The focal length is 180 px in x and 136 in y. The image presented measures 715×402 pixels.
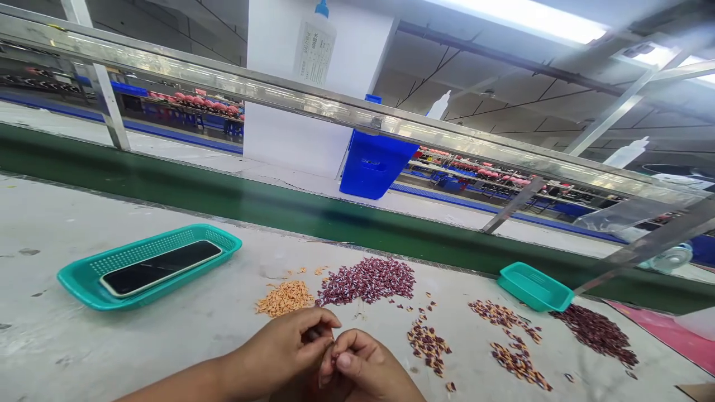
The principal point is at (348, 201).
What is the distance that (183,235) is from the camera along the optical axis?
1.384 ft

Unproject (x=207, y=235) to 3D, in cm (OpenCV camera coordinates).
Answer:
(-35.8, 11.5, 45.2)

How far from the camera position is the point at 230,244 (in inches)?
16.68

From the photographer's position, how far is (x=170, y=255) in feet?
2.479

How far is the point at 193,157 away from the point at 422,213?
1370 mm

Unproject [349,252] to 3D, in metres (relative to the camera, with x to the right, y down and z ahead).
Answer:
(0.004, 0.207, 0.542)

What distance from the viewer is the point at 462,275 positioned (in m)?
0.579

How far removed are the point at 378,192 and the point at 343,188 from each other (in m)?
0.215

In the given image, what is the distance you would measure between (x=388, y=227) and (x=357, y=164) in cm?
46.2

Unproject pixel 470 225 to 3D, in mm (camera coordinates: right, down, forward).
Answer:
(748, 195, 1079)

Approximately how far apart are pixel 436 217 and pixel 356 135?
75.2 centimetres

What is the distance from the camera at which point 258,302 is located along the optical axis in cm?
34.2

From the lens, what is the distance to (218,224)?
532mm

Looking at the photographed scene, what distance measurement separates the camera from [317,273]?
44.1cm

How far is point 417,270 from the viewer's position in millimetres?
543

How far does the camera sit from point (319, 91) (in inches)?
14.17

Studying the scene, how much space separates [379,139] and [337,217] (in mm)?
547
